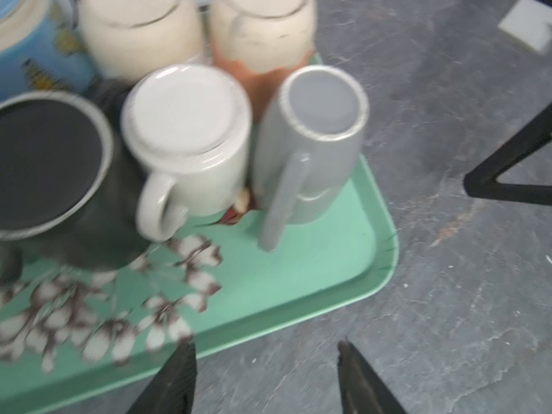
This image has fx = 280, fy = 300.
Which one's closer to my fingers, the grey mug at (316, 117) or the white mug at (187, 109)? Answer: the grey mug
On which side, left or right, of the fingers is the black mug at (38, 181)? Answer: left
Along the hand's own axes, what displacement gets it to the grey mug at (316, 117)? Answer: 1.1 in right / 2.0 in up / 4.0 in forward
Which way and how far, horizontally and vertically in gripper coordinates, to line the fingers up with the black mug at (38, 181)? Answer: 4.5 in left / 1.1 in up
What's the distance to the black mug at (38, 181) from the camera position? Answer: 5.6 in
